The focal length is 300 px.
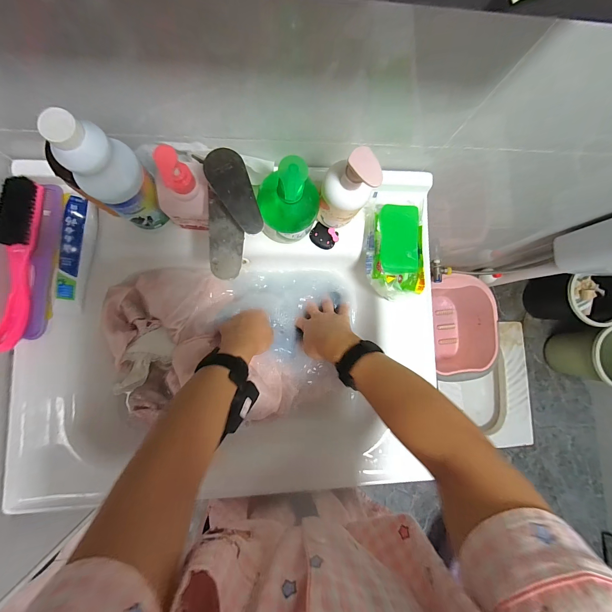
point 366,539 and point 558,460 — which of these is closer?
point 366,539

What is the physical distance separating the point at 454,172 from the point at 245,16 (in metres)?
1.267

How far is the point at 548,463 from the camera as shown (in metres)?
1.332

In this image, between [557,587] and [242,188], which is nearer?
[557,587]

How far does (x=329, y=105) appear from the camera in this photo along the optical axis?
39.2cm

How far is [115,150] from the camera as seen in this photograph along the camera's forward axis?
12.21 inches

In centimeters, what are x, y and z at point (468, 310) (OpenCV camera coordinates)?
(67.9, 2.1, 125.0)

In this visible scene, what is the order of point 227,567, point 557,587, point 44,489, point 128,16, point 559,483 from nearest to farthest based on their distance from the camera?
point 557,587, point 227,567, point 128,16, point 44,489, point 559,483

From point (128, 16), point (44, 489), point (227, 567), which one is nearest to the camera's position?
point (227, 567)

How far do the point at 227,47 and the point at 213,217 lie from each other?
0.189m

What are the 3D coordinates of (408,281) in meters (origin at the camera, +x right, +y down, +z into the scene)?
(0.161, -0.039, 0.468)

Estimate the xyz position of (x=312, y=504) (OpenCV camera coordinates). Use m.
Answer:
(0.009, 0.269, 0.405)

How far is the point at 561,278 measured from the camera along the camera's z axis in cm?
130.8

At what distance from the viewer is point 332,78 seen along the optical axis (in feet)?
1.224

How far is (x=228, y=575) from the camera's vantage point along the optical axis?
0.205 metres

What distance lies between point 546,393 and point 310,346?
57.56 inches

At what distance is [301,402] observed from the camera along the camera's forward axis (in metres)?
0.499

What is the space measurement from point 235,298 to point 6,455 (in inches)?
14.29

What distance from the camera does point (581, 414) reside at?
137.6 cm

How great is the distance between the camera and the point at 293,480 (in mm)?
440

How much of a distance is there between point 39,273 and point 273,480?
1.441 ft

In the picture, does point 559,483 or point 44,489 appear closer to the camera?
point 44,489

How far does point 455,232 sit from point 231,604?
4.994ft
